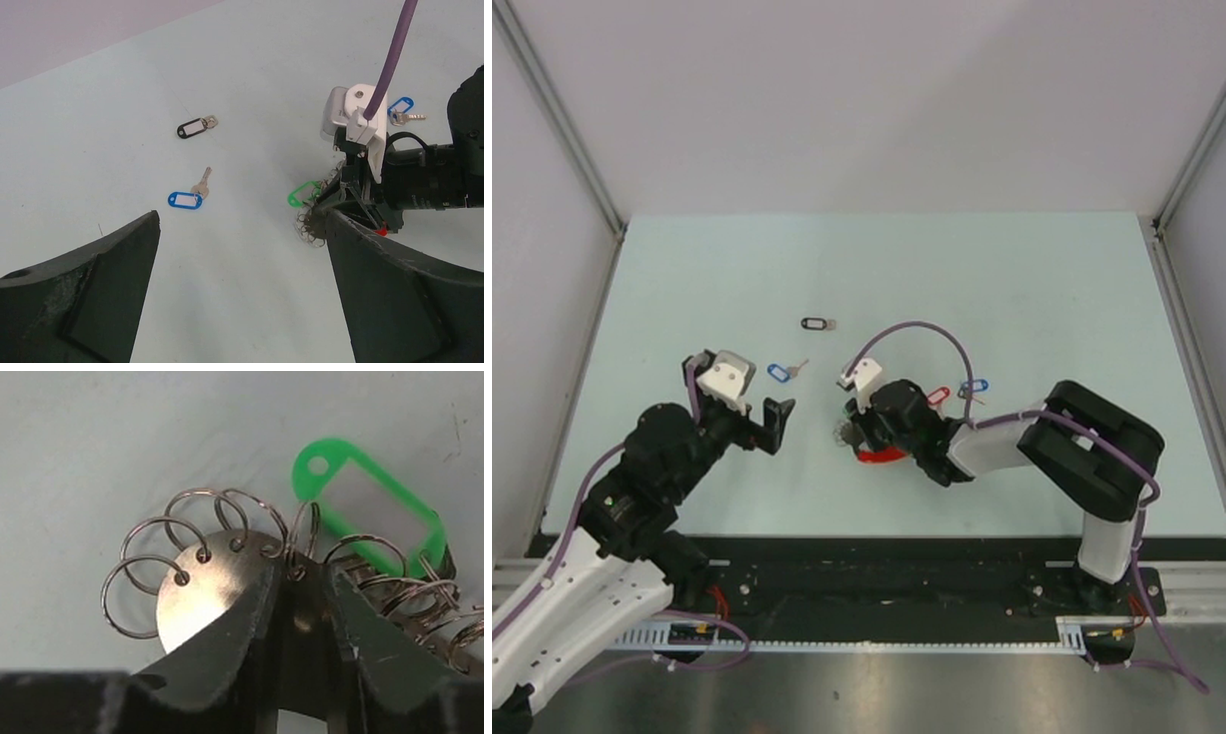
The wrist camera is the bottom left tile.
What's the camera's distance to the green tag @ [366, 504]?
Approximately 15.8 cm.
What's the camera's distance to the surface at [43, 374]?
Approximately 17.2 cm.
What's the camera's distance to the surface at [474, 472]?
Approximately 15.6 cm.
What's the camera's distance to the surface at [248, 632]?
Approximately 10.1 cm.
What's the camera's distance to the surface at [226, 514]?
Approximately 16.3 cm.
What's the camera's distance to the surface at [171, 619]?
Approximately 16.0 cm.
